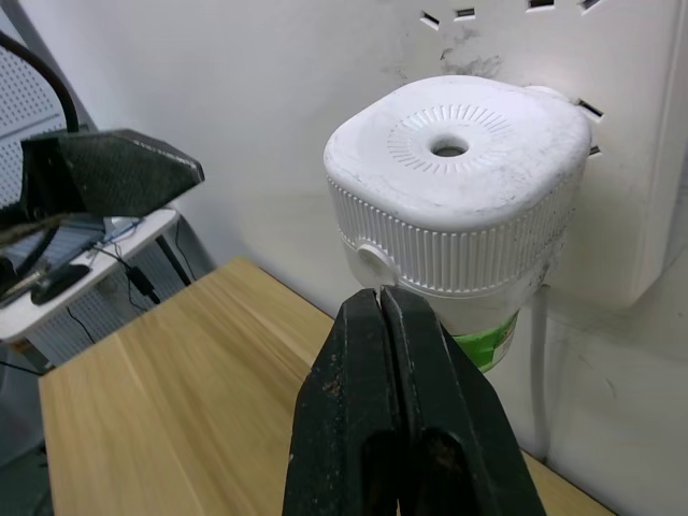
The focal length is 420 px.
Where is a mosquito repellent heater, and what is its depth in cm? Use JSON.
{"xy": [455, 174], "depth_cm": 8.8}
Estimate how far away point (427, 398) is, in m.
0.061
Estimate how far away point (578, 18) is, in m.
0.112
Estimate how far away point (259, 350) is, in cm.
42.9
